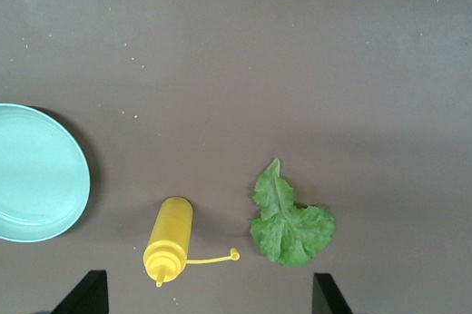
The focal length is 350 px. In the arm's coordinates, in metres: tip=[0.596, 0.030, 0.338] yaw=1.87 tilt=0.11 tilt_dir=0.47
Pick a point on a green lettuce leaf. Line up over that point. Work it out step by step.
Green lettuce leaf: at (290, 233)
Spot straight below the gripper: (221, 141)
Gap right in the picture ≈ 0.098 m
Gap up in the picture ≈ -0.139 m
Picture right, in the arm's axes = (cos(yaw), sin(yaw)) = (cos(1.87), sin(1.87)) = (-0.295, 0.956)
Picture up, in the arm's axes = (-sin(yaw), cos(yaw)) = (-0.956, -0.295)
Move = gap right * picture right + gap up * picture up = 0.098 * (-0.295, 0.956) + (-0.139) * (-0.956, -0.295) = (0.104, 0.135) m
Goal = tip + move = (0.596, 0.030) + (0.104, 0.135) = (0.700, 0.165) m
Distance to move = sqrt(0.104^2 + 0.135^2) = 0.170 m
Already lined up (within 0.02 m)? 0.170 >= 0.02, so no
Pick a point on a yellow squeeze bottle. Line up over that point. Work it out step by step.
Yellow squeeze bottle: at (166, 260)
Spot straight below the gripper: (221, 141)
Gap right in the picture ≈ -0.059 m
Gap up in the picture ≈ -0.100 m
Picture right, in the arm's axes = (cos(yaw), sin(yaw)) = (cos(1.87), sin(1.87)) = (-0.295, 0.956)
Picture up, in the arm's axes = (-sin(yaw), cos(yaw)) = (-0.956, -0.295)
Move = gap right * picture right + gap up * picture up = -0.059 * (-0.295, 0.956) + (-0.100) * (-0.956, -0.295) = (0.113, -0.027) m
Goal = tip + move = (0.596, 0.030) + (0.113, -0.027) = (0.709, 0.003) m
Distance to move = sqrt(0.113^2 + (-0.027)^2) = 0.116 m
Already lined up (within 0.02 m)? 0.116 >= 0.02, so no
